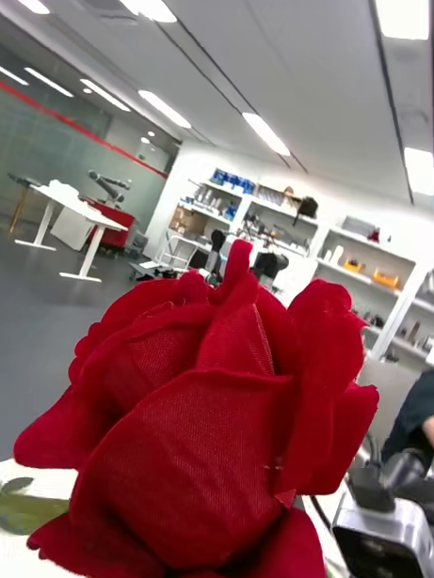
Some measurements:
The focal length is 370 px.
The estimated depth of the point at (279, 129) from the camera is 506 cm.
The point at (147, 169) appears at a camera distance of 715 cm.
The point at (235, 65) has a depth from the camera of 383 cm.
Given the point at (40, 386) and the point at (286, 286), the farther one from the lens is the point at (286, 286).
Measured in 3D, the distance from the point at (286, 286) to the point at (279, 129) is 303 cm.
